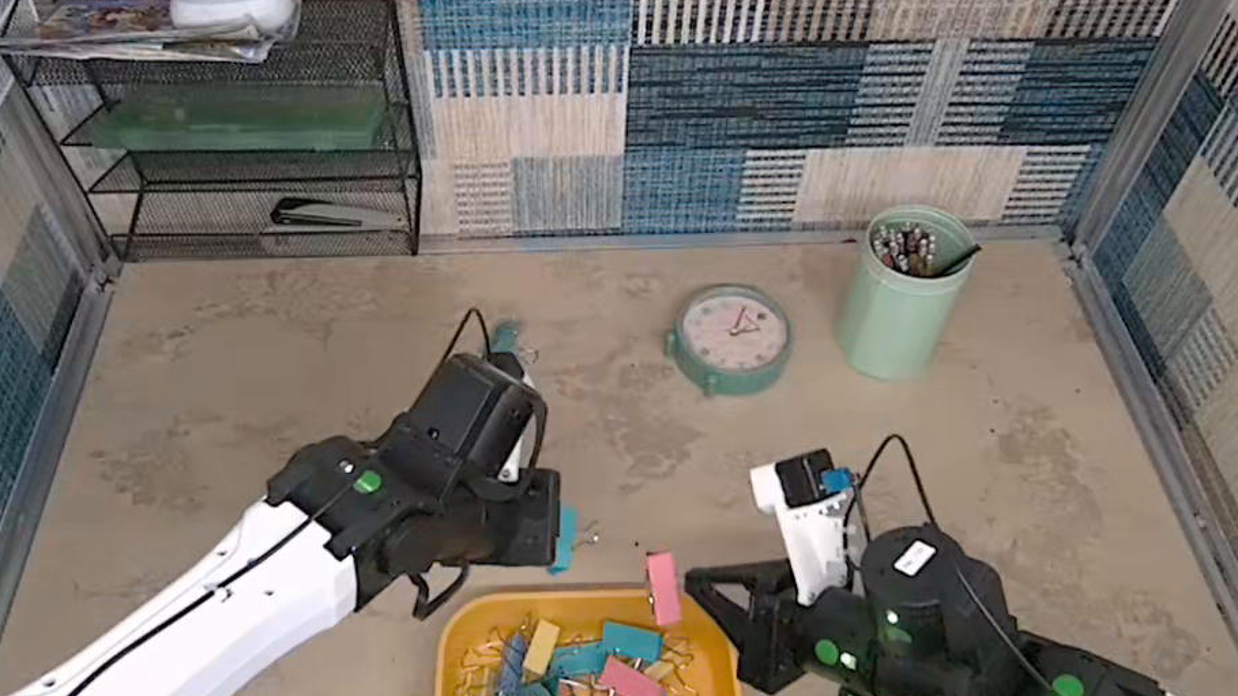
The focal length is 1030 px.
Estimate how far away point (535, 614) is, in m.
0.894
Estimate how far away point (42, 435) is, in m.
1.125
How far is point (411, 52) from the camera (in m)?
1.067
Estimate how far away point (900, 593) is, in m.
0.558
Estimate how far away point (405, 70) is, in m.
1.055
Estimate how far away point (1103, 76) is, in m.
1.106
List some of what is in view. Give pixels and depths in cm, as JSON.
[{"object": "black wire mesh shelf", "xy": [258, 101], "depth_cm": 107.4}, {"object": "mint green alarm clock", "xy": [725, 339], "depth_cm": 110.0}, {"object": "magazines on shelf", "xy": [82, 29], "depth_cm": 92.8}, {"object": "mint green pen holder", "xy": [895, 324], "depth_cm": 105.3}, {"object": "pens in holder", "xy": [911, 251], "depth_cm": 97.7}]
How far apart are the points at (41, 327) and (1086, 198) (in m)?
1.207
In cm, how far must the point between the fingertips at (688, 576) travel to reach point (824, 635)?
12.4
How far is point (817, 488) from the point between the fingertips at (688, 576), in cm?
13.8
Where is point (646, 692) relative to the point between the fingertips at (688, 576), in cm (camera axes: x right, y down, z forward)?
-1.9, 12.4, 12.1
